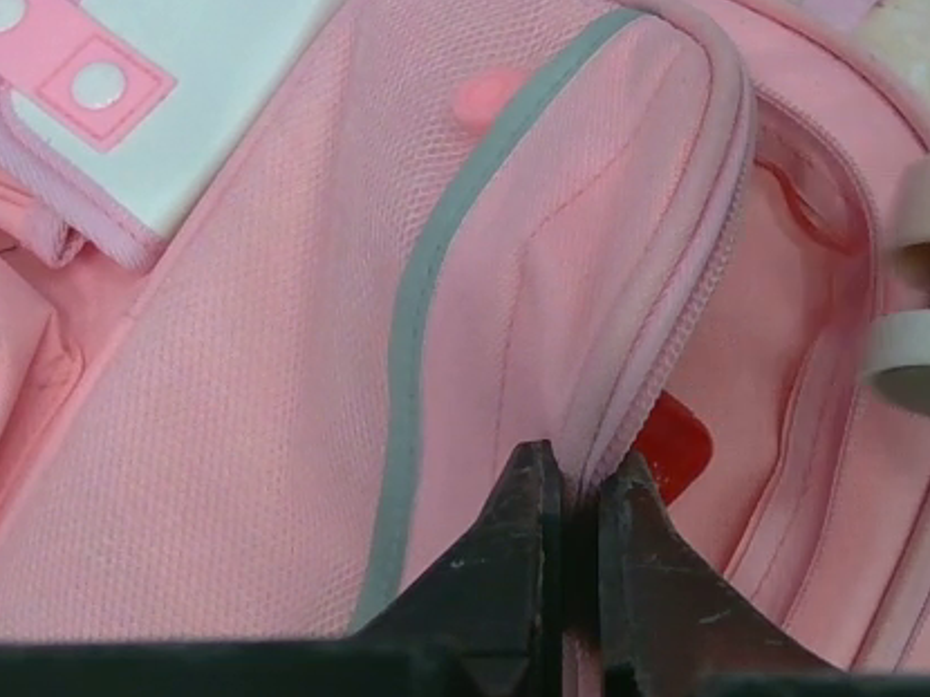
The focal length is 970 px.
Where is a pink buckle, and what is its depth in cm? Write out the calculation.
Pixel: (30, 34)
Opposite edges: (27, 95), (87, 17)
Apparent size = sqrt((87 - 27)^2 + (95 - 17)^2) = 98 px
Physical size ≈ 2.4 cm
Depth = focal length * physical size / apparent size = 970 * 2.4 / 98 = 23.8 cm
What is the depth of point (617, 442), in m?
0.130
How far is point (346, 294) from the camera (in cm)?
20.1
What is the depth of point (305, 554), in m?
0.196
